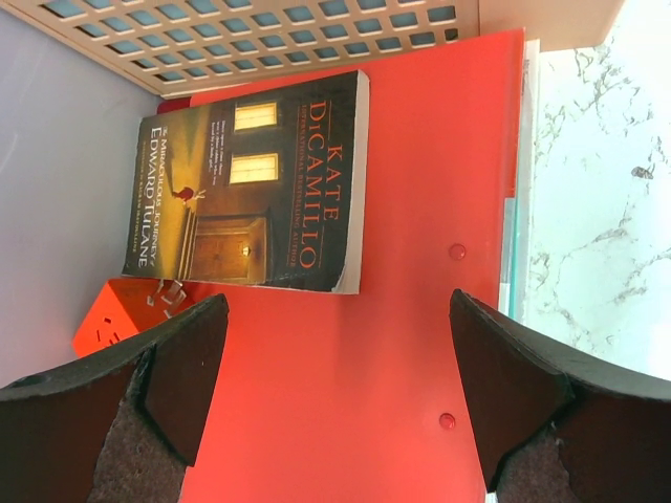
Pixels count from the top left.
Query: Given the gripper's current pointing direction, how far ahead of the fingertips is the book at (250, 182) in mm? Just the number.
Result: 125
Query: is the book at (250, 182) on the gripper's right side
Result: no
Query: How far to go forward till I'm level with the red plastic folder in mm? Just the number.
Result: 14
